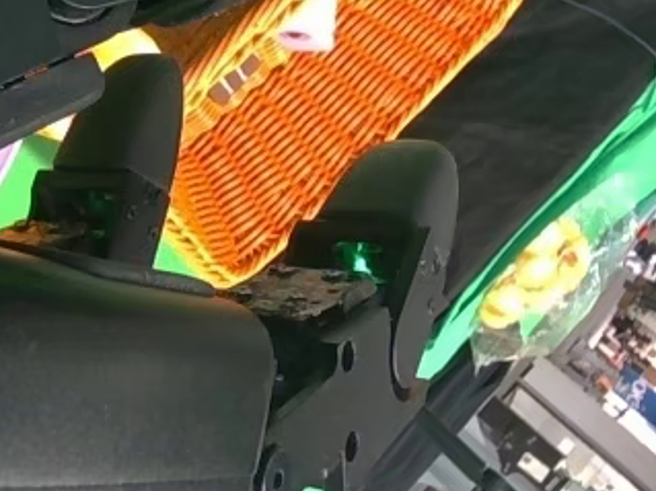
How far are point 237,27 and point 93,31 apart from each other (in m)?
0.251

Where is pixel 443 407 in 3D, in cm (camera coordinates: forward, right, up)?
(121.3, 16.5, -23.4)

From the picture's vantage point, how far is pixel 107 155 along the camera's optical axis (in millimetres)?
135

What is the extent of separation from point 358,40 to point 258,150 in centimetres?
9.6

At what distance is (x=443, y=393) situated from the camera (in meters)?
1.182

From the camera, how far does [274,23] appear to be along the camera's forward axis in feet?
1.089

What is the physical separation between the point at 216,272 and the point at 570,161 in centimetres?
64.2

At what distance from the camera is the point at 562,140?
0.991m

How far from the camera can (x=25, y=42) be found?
7.8cm

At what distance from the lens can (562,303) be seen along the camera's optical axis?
3.502 feet

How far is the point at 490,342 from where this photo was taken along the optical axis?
3.701ft

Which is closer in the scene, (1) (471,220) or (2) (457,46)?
(2) (457,46)

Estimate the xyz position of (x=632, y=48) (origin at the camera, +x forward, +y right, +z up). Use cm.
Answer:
(99.5, 37.7, 24.6)

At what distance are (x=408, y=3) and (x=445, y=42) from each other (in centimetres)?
3.5

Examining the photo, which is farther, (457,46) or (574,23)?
(574,23)

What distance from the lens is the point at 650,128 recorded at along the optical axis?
103.8 centimetres

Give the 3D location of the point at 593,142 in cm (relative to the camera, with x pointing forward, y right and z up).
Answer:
(98.8, 32.2, 12.7)

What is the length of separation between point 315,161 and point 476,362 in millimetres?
742

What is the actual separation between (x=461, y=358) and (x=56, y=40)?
1125mm

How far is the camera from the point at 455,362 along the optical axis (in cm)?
116.7
